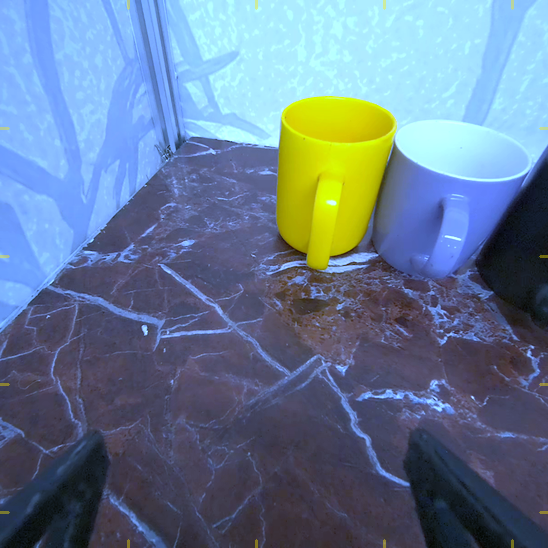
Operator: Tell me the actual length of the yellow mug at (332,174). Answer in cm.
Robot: 13.3
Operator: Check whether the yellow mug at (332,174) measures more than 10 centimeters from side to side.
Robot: No.
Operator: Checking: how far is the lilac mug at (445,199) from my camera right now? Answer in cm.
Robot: 19.3
